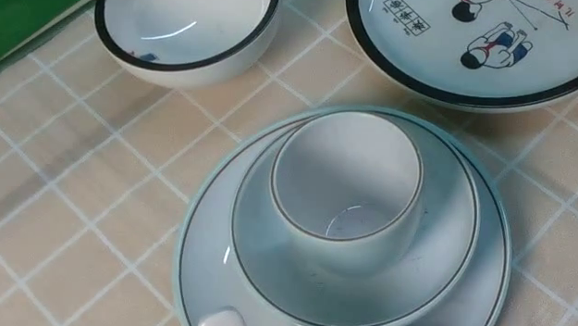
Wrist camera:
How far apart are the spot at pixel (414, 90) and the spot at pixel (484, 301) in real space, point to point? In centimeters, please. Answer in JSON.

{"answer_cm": 13.5}

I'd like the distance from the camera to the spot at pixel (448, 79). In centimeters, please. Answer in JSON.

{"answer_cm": 51.0}

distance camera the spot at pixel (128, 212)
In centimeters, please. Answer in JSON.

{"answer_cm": 50.4}

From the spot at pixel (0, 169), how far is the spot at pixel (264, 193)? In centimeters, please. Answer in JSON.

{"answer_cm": 18.6}

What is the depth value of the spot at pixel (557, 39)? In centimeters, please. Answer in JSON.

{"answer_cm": 51.4}

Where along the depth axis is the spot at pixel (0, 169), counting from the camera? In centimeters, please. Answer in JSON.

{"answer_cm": 53.5}

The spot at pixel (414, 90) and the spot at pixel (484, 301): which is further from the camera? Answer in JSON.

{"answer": "spot at pixel (414, 90)"}

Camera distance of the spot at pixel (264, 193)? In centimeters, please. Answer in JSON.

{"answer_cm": 44.2}

